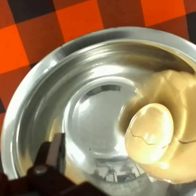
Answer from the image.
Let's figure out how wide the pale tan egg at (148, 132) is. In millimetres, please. approx. 47 mm
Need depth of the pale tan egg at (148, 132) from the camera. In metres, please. approx. 0.272 m
